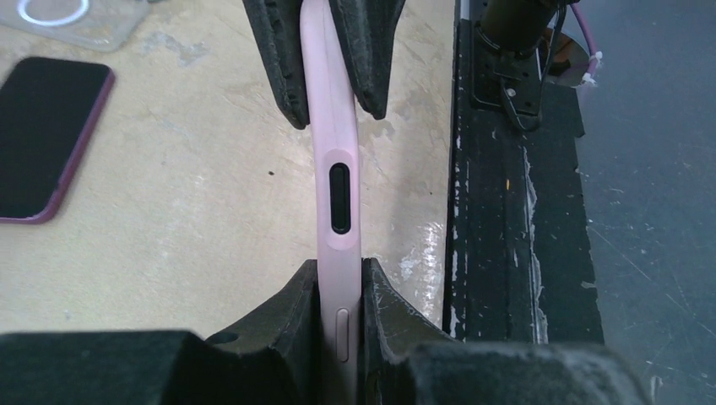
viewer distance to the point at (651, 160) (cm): 33.8
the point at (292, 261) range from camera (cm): 25.5
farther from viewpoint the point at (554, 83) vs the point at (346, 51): point at (554, 83)
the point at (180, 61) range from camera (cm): 32.2
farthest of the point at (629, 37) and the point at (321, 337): point at (629, 37)
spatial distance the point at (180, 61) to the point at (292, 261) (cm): 21.4
